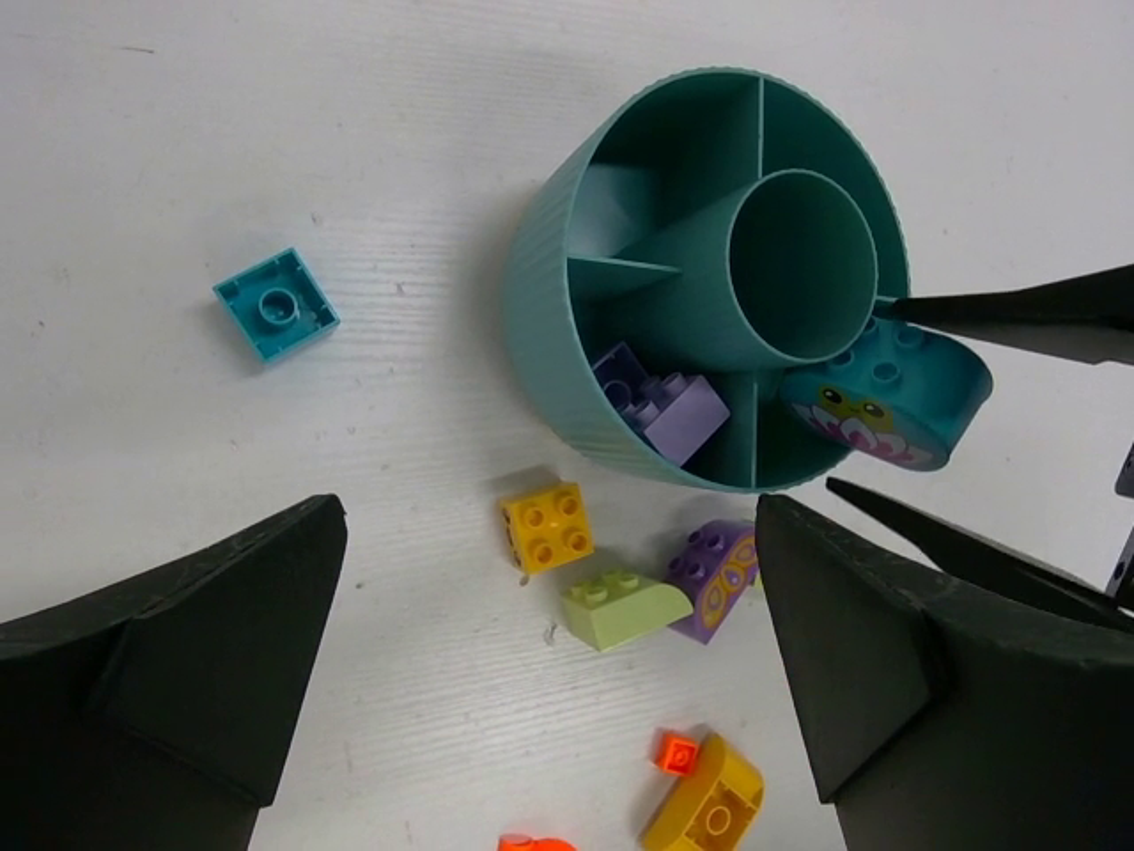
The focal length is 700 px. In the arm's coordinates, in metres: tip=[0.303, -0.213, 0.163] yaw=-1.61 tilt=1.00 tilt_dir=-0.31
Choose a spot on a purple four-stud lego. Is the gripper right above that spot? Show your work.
Purple four-stud lego: pixel (675, 412)
Spot straight below the gripper: (416, 495)
Offset right in the picture ≈ 0.075 m
Offset up in the picture ≈ 0.030 m
Picture right, in the arm's axes = (cos(yaw), sin(yaw)) = (cos(-1.61), sin(-1.61)) = (-0.039, -0.999)
Picture up, in the arm's axes = (-sin(yaw), cos(yaw)) = (0.999, -0.039)
Move = offset right × picture right + offset up × picture up = 0.075 × (-0.039, -0.999) + 0.030 × (0.999, -0.039) = (0.027, -0.076) m
New position = tip + move = (0.303, -0.213) + (0.027, -0.076) = (0.330, -0.289) m
Distance to move = √(0.027² + (-0.076)²) = 0.081 m
Lined up (within 0.02 m)? 0.081 ≥ 0.02, so no
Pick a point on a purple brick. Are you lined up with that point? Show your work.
Purple brick: pixel (714, 568)
Spot straight below the gripper: (416, 495)
Offset right in the picture ≈ 0.127 m
Offset up in the picture ≈ -0.034 m
Picture right, in the arm's axes = (cos(yaw), sin(yaw)) = (cos(-1.61), sin(-1.61)) = (-0.039, -0.999)
Picture up, in the arm's axes = (-sin(yaw), cos(yaw)) = (0.999, -0.039)
Move = offset right × picture right + offset up × picture up = 0.127 × (-0.039, -0.999) + (-0.034) × (0.999, -0.039) = (-0.039, -0.126) m
New position = tip + move = (0.303, -0.213) + (-0.039, -0.126) = (0.264, -0.339) m
Distance to move = √((-0.039)² + (-0.126)²) = 0.132 m
Lined up (within 0.02 m)? 0.132 ≥ 0.02, so no
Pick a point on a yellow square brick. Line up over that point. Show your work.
Yellow square brick: pixel (544, 522)
Spot straight below the gripper: (416, 495)
Offset right in the picture ≈ 0.049 m
Offset up in the picture ≈ -0.011 m
Picture right, in the arm's axes = (cos(yaw), sin(yaw)) = (cos(-1.61), sin(-1.61)) = (-0.039, -0.999)
Picture up, in the arm's axes = (-sin(yaw), cos(yaw)) = (0.999, -0.039)
Move = offset right × picture right + offset up × picture up = 0.049 × (-0.039, -0.999) + (-0.011) × (0.999, -0.039) = (-0.013, -0.049) m
New position = tip + move = (0.303, -0.213) + (-0.013, -0.049) = (0.290, -0.262) m
Distance to move = √((-0.013)² + (-0.049)²) = 0.051 m
Lined up before moving (within 0.02 m)? 0.051 ≥ 0.02, so no
